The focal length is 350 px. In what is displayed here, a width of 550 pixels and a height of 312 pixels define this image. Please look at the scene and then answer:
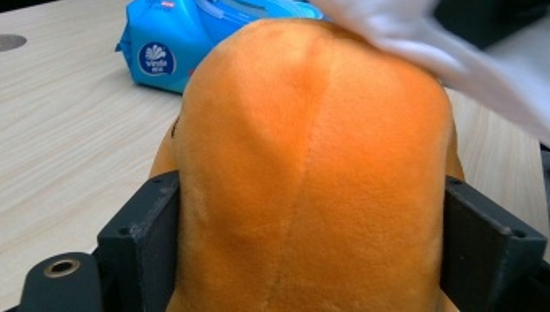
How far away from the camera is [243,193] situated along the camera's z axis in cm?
7.3

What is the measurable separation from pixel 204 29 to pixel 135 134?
99 mm

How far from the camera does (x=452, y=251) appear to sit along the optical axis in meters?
0.082

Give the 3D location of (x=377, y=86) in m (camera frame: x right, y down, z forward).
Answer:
(0.022, -0.015, 0.076)

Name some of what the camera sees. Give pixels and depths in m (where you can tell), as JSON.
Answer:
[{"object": "wipe", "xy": [413, 25]}, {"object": "plush toy", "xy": [316, 186], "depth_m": 0.071}]

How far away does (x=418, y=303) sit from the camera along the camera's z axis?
0.246 feet

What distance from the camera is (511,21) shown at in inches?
3.52

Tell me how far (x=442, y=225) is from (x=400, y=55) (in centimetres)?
4.1

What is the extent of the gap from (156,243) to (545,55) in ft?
0.360

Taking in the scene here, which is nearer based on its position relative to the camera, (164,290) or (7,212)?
(164,290)

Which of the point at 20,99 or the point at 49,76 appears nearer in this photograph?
the point at 20,99

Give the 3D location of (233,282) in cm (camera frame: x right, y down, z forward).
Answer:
(-0.9, 2.7, 7.3)

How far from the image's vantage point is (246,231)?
0.073 meters

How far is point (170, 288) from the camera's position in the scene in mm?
79

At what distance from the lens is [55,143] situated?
248 mm

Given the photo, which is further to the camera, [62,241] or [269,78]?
[62,241]

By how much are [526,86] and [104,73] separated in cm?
33.7

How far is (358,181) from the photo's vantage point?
0.233 ft
